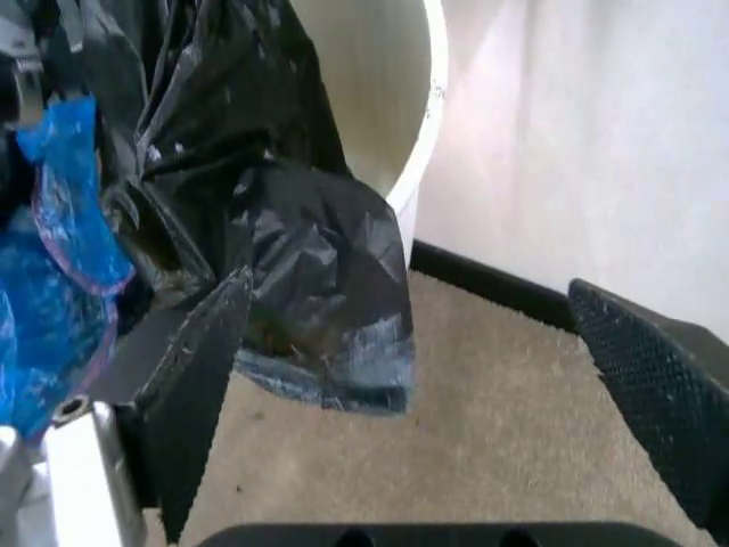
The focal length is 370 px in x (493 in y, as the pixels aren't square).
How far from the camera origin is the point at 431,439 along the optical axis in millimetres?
509

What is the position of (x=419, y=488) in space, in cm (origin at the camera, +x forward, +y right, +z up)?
(47.3, 7.4, -20.0)

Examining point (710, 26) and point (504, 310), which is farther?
point (504, 310)

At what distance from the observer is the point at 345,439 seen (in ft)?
1.69

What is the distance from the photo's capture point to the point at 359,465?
0.49 m

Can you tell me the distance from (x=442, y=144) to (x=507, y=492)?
0.36 m

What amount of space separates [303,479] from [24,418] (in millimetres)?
406

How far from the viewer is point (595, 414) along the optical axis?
0.51m

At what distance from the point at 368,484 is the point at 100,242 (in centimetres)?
48.8

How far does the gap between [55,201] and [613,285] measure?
2.660 ft

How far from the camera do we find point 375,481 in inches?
18.94

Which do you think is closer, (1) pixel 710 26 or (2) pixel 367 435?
(1) pixel 710 26

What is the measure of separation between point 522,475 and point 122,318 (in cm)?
62.5

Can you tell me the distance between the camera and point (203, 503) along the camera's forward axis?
19.29 inches

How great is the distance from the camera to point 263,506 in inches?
18.76

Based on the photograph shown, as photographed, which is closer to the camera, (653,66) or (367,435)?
(653,66)

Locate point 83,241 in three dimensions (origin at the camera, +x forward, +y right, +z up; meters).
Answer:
(0.568, -0.428, 0.043)

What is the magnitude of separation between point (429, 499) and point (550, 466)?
6.37 inches

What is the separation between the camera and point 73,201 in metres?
0.56

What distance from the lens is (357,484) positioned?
1.576 feet

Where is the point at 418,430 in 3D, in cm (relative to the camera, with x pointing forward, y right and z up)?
(51.6, 7.9, -15.8)
